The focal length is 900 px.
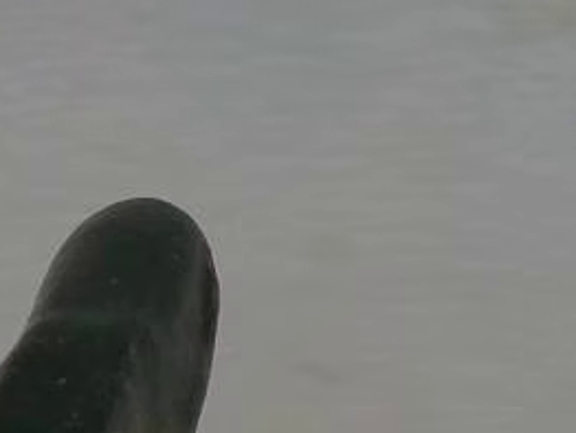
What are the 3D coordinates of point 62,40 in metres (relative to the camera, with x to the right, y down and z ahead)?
(-0.050, -0.039, 0.207)

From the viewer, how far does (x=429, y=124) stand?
0.706 ft

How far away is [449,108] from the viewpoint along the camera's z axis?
213 mm

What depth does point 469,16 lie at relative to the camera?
20.1 cm

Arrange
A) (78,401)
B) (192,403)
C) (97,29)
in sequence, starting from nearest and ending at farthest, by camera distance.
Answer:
(78,401) → (192,403) → (97,29)

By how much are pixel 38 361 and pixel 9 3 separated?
0.149 metres

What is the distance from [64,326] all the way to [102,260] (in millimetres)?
15

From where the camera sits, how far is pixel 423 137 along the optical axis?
217 millimetres

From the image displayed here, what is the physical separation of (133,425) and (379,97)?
0.500ft

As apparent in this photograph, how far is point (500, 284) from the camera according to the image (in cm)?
24.0

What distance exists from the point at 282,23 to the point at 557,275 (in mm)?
102

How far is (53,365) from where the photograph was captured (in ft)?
0.232

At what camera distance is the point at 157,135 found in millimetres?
218

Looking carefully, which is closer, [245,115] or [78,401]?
[78,401]

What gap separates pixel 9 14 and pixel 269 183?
0.070 m

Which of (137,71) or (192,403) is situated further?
(137,71)

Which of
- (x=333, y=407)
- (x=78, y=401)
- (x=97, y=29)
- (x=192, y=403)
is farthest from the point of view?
(x=333, y=407)

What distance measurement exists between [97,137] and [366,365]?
98 mm

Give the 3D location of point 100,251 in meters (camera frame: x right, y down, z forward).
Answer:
(-0.019, 0.004, 0.093)

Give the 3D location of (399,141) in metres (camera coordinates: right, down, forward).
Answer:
(0.027, -0.018, 0.218)

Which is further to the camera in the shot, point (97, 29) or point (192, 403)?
point (97, 29)

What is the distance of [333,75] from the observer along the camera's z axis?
0.687 feet

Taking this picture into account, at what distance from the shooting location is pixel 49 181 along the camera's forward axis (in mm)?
226
